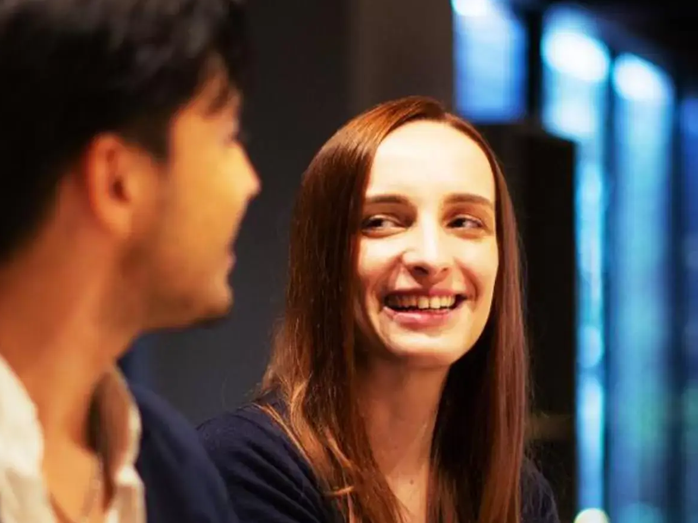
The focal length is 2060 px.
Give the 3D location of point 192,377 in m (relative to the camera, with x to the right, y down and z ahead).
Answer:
(-0.44, 0.33, 5.75)

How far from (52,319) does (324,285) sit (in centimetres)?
78

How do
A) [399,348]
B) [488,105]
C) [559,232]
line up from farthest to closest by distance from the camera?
1. [488,105]
2. [559,232]
3. [399,348]

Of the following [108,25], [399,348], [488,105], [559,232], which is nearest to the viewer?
[108,25]

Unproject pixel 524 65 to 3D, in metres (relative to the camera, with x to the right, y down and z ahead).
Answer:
(0.74, -0.83, 8.81)

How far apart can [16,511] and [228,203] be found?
0.23 metres

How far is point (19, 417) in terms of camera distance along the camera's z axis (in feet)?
4.06

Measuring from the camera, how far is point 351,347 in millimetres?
2023

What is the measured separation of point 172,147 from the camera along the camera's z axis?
124cm

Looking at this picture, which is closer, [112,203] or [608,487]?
[112,203]

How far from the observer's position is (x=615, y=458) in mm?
9717

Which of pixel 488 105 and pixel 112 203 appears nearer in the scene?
pixel 112 203

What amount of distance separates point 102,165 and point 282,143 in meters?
4.47

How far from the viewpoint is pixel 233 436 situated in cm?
194

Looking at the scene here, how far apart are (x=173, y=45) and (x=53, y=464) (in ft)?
0.94

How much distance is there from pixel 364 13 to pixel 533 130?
628 millimetres

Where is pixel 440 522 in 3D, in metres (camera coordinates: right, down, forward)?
(0.09, 0.26, 2.06)

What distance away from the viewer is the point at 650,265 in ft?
35.0

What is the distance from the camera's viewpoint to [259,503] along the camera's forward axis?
1.89 metres

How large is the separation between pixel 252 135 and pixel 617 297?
4527 millimetres

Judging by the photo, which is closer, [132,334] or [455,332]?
[132,334]

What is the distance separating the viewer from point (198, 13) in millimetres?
1225

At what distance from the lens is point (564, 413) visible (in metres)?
6.10
